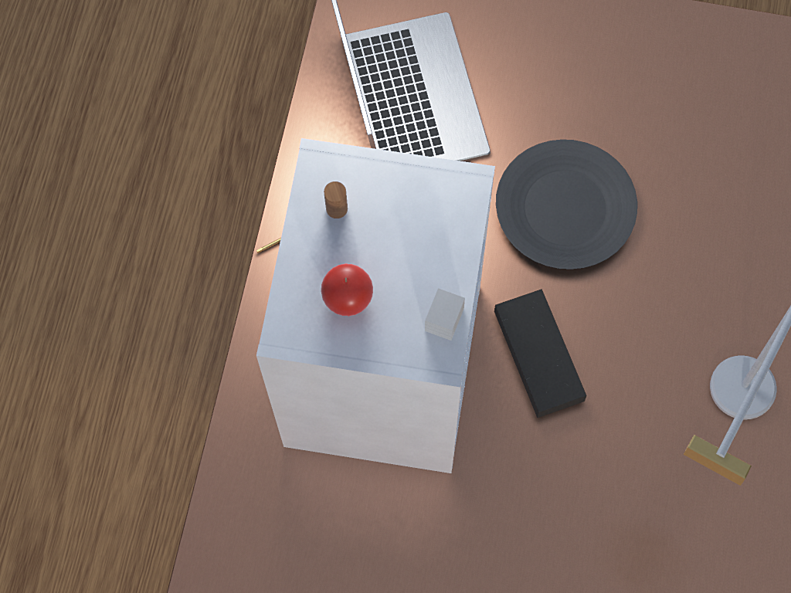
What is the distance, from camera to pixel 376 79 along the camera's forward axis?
9.067 feet

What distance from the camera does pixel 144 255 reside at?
11.462 feet

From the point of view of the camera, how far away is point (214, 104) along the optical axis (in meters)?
3.629

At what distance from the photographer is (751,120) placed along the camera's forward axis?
2.743 meters

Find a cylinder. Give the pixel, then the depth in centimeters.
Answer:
[335, 199], 209.9 centimeters

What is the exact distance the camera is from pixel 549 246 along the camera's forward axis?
265.1 centimetres

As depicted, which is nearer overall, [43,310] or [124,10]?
[43,310]

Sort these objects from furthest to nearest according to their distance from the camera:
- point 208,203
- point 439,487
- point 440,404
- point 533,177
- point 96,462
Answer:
point 208,203
point 96,462
point 533,177
point 439,487
point 440,404

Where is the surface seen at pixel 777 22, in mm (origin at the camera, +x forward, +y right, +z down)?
(2813, 708, -509)

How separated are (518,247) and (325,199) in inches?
24.08

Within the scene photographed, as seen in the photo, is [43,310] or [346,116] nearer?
[346,116]

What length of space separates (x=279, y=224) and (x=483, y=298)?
1.263ft

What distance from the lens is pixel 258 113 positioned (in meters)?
3.620

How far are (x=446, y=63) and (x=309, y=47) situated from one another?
0.838 ft

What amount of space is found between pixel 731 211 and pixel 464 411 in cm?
60.3

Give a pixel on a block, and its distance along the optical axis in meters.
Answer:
(444,314), 2.055 meters

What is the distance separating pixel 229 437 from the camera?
2543mm

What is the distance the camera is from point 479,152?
271.1 cm

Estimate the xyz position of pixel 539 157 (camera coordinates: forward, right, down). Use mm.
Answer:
(2703, 257, -247)
